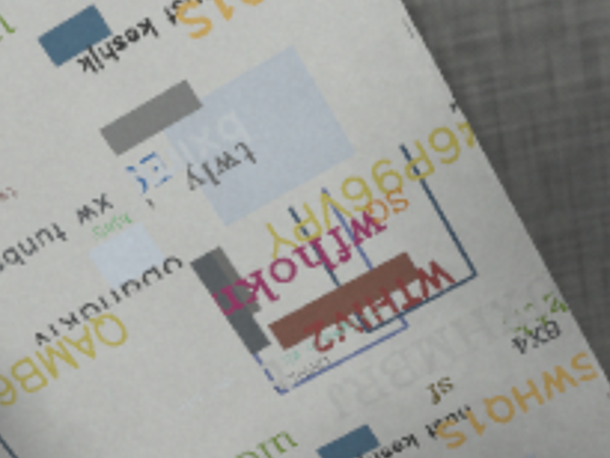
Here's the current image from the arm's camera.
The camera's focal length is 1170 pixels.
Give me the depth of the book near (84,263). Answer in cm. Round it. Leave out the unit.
17
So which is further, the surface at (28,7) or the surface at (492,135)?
surface at (492,135)
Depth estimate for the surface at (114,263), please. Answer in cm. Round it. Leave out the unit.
17
